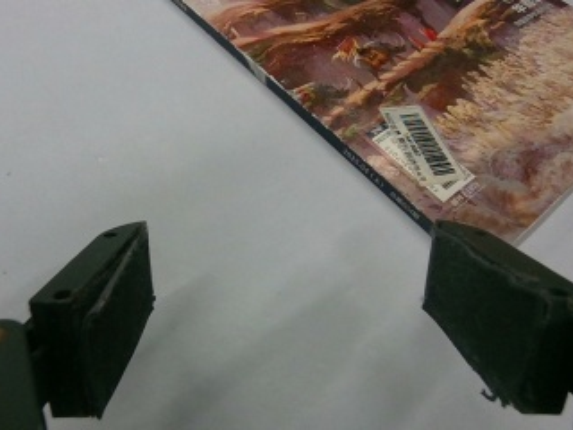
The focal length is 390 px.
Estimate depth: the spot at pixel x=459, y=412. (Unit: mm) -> 112mm
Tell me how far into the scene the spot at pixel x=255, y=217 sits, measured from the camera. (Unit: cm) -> 14.0cm
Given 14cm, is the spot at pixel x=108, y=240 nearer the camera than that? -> yep
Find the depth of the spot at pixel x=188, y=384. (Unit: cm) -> 10.6cm
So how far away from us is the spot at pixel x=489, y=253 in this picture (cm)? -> 8.1cm
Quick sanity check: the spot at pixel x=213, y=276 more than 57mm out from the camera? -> yep
